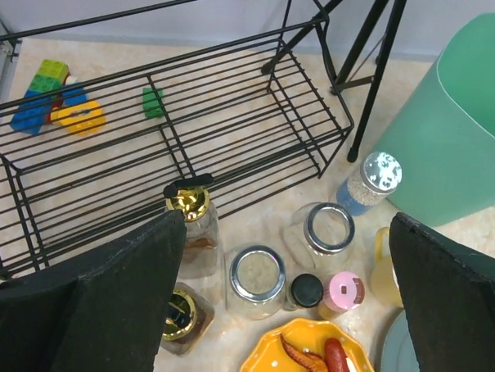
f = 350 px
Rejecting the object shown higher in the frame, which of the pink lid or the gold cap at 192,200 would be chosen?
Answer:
The pink lid.
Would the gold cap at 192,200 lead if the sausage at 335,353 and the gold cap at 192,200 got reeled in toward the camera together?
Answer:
Yes.
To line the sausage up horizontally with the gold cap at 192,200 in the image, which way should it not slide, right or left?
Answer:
Right.
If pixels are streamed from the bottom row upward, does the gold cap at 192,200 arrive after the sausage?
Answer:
Yes.
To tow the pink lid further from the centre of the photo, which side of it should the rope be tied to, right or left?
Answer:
Right.
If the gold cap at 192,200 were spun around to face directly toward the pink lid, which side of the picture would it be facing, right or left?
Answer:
Right.
